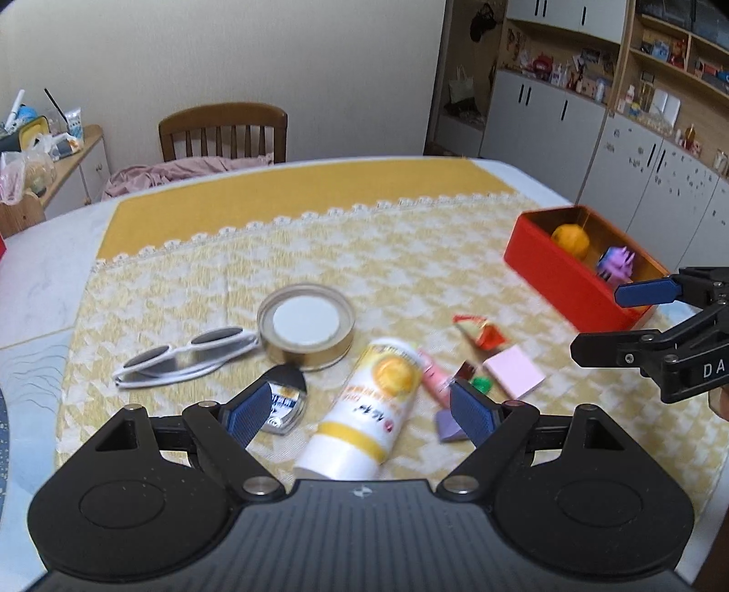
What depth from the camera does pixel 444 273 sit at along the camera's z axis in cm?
36.3

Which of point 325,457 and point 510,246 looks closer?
point 325,457

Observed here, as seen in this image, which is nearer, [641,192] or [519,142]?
[641,192]

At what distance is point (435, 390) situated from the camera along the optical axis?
24.2 centimetres

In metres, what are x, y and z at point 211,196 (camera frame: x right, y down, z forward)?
(-0.223, -0.159, 0.453)

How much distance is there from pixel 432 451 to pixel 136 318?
0.928ft

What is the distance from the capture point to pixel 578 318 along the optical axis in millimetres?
310

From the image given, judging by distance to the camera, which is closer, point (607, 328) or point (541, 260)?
point (607, 328)

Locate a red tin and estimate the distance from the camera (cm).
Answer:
[569, 283], 31.0 cm

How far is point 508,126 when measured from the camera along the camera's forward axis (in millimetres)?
2207

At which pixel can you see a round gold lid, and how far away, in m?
(305, 325), 0.264 m

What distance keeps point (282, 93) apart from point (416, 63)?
0.56 meters

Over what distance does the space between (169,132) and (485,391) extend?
3.826 feet

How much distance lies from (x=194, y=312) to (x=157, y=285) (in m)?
0.07

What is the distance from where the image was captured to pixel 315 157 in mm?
1243

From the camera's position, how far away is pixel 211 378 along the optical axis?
9.53 inches

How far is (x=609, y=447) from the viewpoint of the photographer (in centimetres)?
6.5

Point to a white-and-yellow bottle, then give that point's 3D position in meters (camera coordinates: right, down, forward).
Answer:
[373,400], at (0.007, 0.056, 0.192)

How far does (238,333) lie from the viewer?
0.854 feet

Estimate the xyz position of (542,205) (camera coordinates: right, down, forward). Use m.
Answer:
(0.336, -0.183, 0.553)
